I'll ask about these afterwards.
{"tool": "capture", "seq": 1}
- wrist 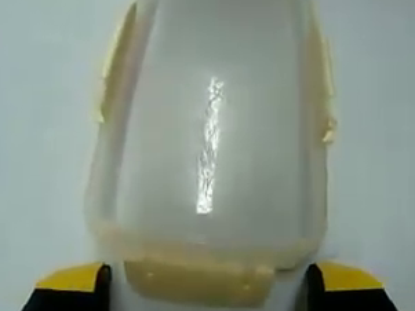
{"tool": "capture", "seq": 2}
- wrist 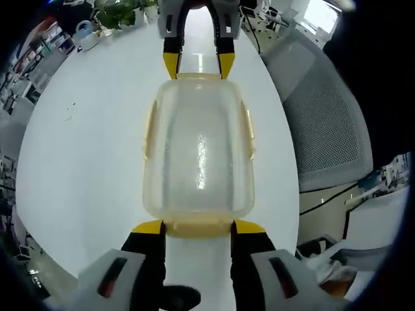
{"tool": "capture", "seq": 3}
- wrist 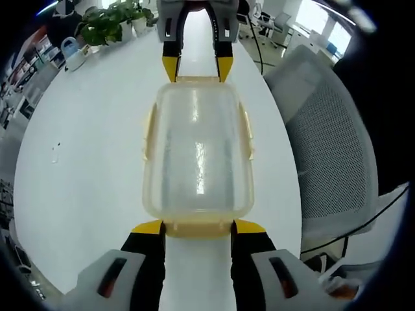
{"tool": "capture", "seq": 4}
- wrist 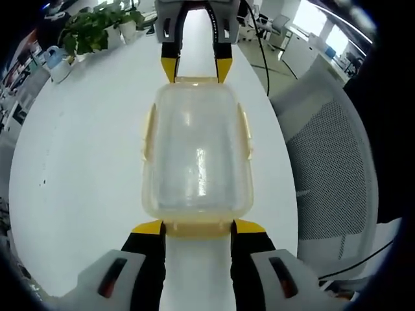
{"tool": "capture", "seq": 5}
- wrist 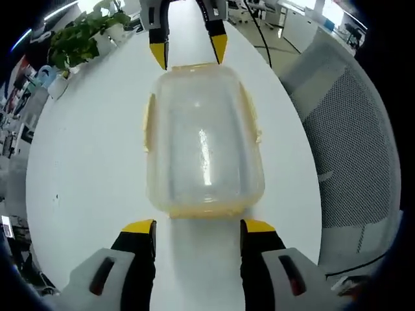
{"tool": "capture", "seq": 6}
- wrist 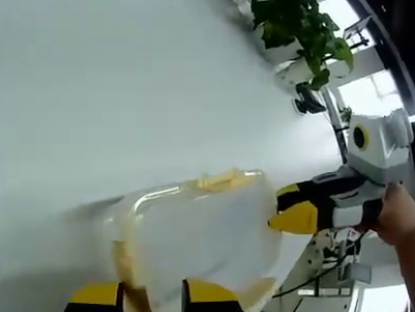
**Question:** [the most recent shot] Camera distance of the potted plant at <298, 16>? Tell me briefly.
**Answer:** 462 millimeters from the camera.

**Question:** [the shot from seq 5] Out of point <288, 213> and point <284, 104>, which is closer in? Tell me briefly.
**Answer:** The closer one is point <288, 213>.

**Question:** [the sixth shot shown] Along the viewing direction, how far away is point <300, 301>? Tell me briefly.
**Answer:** That's 2288 millimeters.

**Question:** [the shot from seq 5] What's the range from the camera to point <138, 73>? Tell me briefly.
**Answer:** It's 270 millimeters away.

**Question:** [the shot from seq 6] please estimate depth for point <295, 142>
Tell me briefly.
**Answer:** Close to 596 millimeters.

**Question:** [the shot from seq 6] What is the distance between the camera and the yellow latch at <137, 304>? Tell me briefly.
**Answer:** 96 millimeters from the camera.

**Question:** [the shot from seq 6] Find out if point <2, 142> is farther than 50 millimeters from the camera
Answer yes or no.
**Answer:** Yes.

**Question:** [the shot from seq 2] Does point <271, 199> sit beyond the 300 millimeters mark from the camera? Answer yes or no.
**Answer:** No.

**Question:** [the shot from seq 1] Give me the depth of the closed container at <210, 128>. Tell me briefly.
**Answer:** About 146 millimeters.

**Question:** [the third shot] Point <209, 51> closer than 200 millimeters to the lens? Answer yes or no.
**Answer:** No.

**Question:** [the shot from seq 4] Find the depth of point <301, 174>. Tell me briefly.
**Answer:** Point <301, 174> sits about 247 millimeters away.

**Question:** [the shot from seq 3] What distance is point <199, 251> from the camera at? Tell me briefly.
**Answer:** The camera is 178 millimeters from point <199, 251>.

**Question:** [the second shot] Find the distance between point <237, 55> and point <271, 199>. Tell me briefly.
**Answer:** It's about 406 millimeters.

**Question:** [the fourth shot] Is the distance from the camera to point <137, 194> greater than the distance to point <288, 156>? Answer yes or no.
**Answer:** No.

